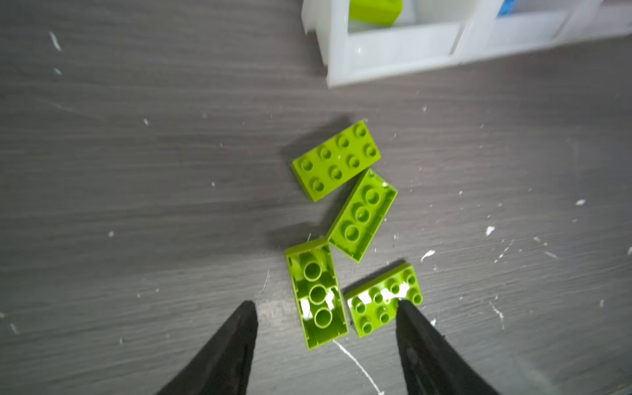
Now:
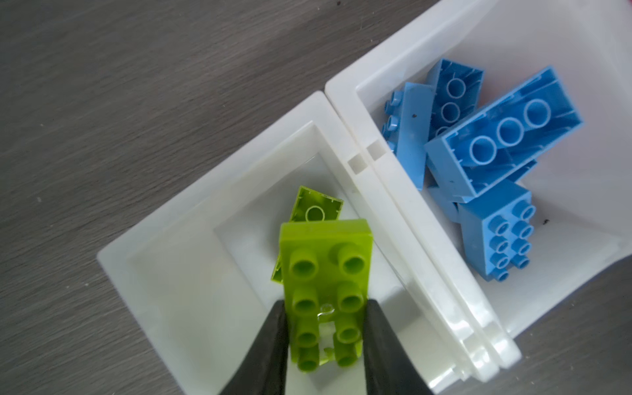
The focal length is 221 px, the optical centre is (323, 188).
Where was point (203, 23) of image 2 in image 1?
out of view
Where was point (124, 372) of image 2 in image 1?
out of view
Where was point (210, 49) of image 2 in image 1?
out of view
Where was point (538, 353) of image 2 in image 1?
[488, 126]
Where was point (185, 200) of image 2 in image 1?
out of view
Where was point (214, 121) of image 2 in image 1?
out of view
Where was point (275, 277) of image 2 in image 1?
out of view
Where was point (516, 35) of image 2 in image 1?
out of view
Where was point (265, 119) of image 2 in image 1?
out of view
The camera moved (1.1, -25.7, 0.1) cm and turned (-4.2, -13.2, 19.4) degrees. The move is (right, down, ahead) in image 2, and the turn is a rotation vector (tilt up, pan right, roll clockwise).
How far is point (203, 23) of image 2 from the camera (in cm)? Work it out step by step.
Match in image 1: out of view, so can't triangulate
Estimated depth ~ 17.6 cm
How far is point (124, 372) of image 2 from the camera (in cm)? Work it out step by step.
Match in image 1: out of view, so can't triangulate
Estimated depth ~ 17.4 cm
